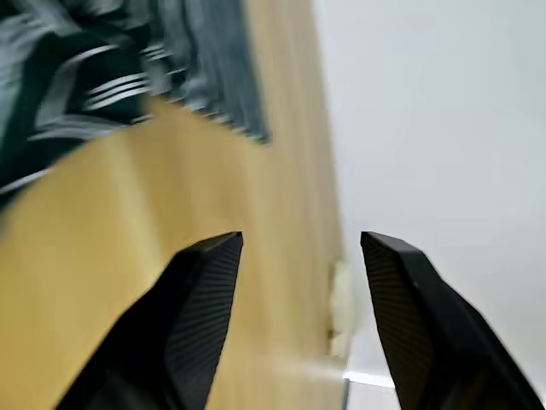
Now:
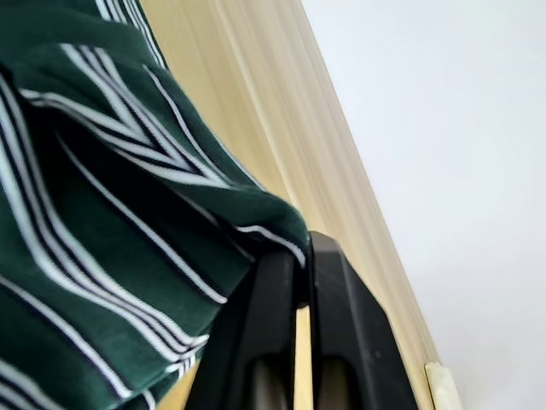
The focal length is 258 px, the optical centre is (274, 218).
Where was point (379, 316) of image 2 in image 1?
on the gripper
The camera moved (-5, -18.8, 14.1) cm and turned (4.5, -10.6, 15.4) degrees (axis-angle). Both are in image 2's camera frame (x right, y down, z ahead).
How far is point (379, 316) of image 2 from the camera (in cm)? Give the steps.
In image 1: it moves with the camera, so can't triangulate
Depth ≈ 6.2 cm
